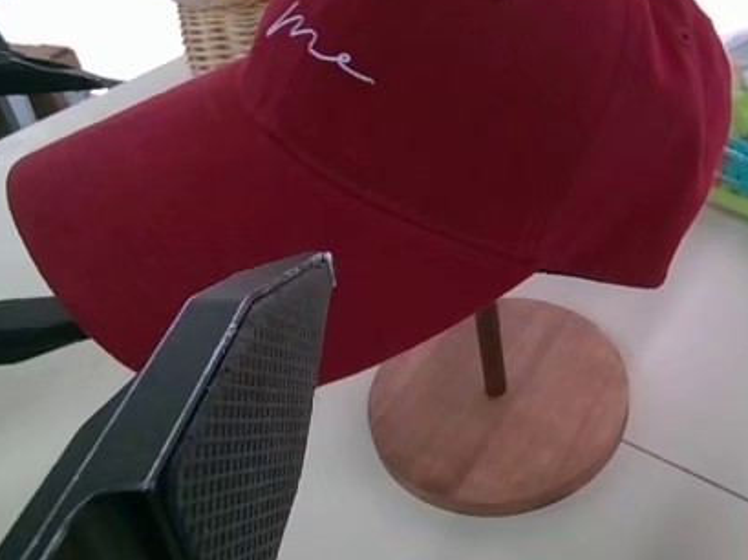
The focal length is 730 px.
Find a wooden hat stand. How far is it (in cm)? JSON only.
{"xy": [498, 418], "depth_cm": 38.2}
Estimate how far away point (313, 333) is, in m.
0.095
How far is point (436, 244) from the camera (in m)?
0.219
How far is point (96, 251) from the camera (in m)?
0.205
